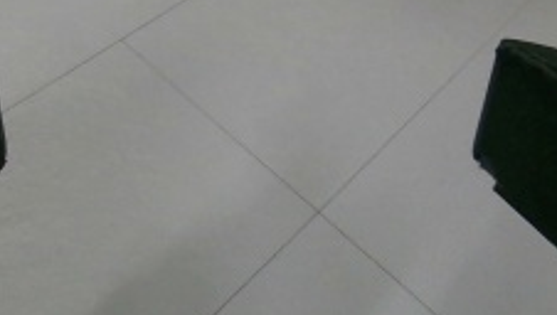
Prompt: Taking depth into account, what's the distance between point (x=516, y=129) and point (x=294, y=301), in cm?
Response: ~8.2 centimetres

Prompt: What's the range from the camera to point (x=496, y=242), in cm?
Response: ~16.6 centimetres

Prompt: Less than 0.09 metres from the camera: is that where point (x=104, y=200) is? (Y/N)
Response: N

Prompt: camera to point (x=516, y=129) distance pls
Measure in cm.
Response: ~8.3 centimetres

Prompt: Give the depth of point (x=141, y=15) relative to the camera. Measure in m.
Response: ~0.192 metres

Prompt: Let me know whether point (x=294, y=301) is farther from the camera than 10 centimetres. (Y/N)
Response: Y

